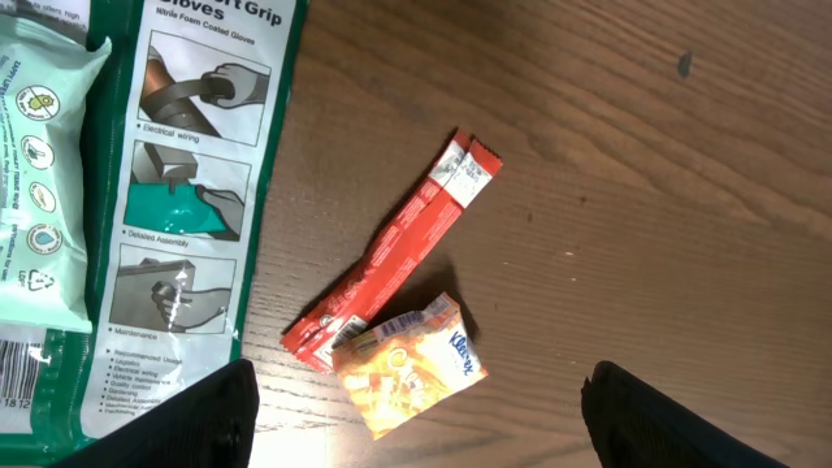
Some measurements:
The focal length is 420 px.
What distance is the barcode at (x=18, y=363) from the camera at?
19.0 cm
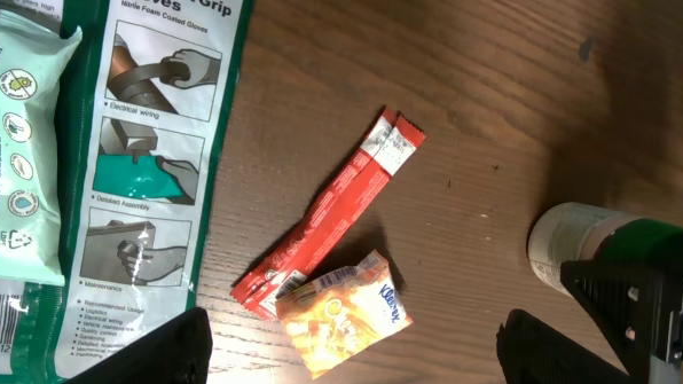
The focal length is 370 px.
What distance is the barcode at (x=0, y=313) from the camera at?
19.1 cm
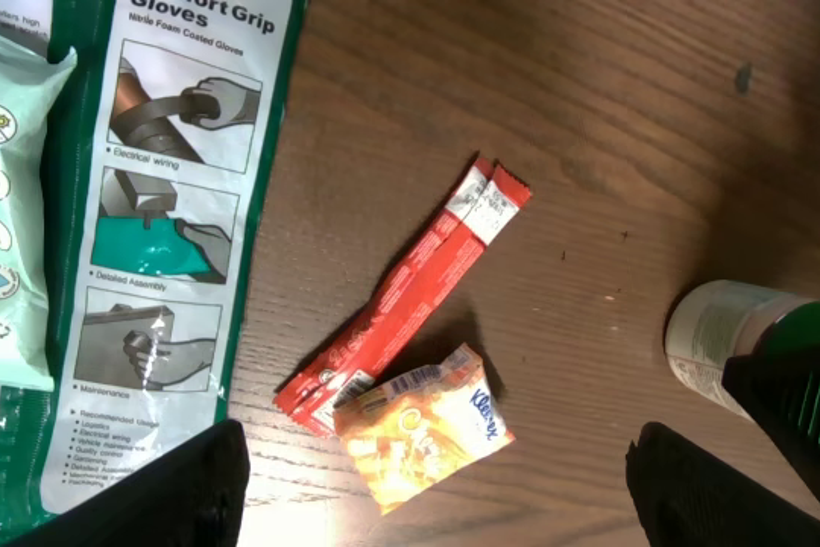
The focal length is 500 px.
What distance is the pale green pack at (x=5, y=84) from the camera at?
15.7 cm
